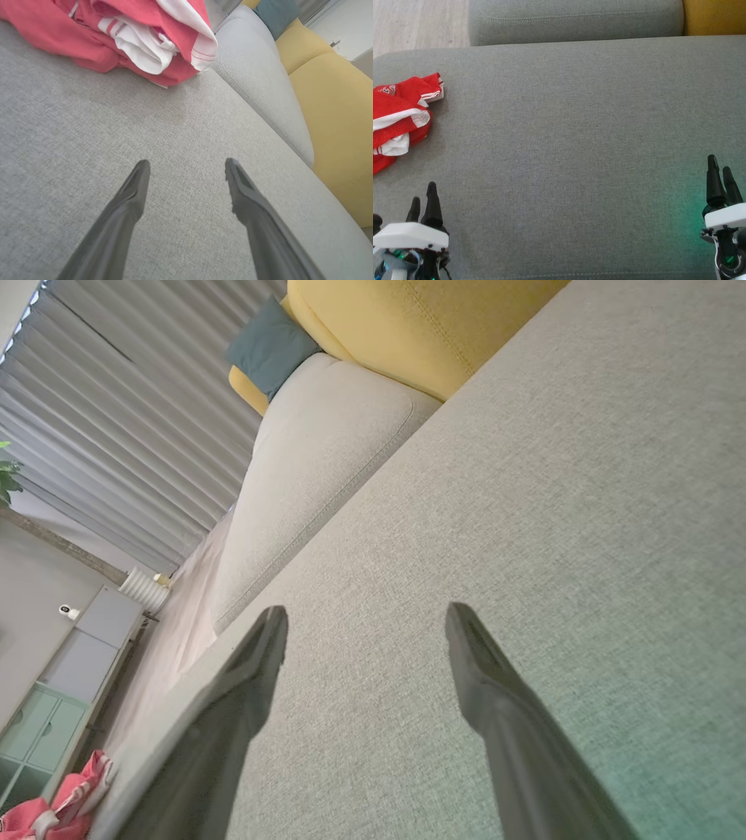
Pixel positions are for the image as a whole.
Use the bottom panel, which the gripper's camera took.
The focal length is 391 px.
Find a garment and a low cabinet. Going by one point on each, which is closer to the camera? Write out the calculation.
Garment: pixel (50, 813), depth ≈ 41.0 cm
Low cabinet: pixel (67, 682), depth ≈ 227.4 cm
Depths: 41.0 < 227.4
Closer: garment
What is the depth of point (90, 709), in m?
2.27
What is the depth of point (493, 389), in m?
0.30
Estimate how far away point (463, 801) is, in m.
0.14
